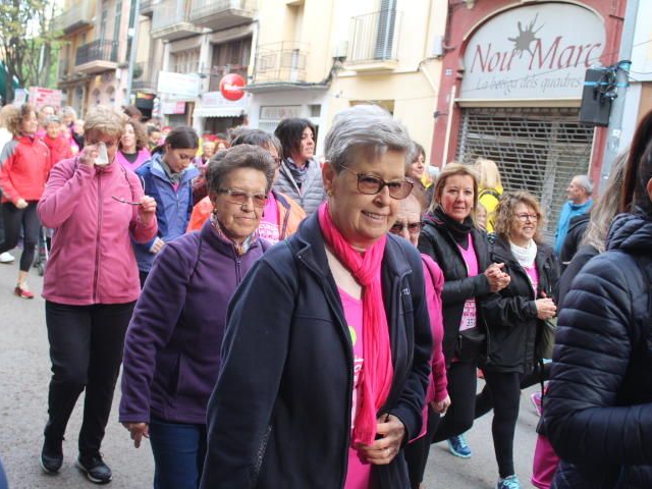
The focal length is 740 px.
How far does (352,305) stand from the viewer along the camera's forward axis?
82.7 inches

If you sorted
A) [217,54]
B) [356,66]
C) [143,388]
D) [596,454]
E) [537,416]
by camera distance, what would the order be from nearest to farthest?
1. [596,454]
2. [143,388]
3. [537,416]
4. [356,66]
5. [217,54]

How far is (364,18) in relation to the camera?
19328 millimetres

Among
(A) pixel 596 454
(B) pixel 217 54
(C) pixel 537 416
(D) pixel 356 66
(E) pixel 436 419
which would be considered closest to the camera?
(A) pixel 596 454

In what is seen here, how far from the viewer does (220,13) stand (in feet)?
83.9

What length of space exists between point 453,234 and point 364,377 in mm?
2194

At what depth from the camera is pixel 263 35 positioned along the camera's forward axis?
24.3m

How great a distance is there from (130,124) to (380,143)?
16.4 feet

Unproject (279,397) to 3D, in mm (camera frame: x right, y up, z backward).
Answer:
(-126, -418, -2004)

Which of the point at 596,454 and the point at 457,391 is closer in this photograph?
the point at 596,454

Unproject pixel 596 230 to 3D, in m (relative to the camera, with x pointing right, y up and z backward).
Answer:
(0.98, 0.05, -2.69)

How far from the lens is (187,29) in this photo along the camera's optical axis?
29114 millimetres

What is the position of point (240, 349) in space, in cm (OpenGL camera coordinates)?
(-23, -28, -197)

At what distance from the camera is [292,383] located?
1.97 m

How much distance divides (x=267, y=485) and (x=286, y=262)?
1.95 ft

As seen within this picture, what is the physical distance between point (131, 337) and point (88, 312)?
116 cm

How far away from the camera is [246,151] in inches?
122

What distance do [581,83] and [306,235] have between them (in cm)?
1259

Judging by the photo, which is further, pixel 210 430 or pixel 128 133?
pixel 128 133

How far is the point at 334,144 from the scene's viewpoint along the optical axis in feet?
6.99

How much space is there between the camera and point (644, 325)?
1.74m

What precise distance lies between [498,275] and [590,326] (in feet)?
7.59
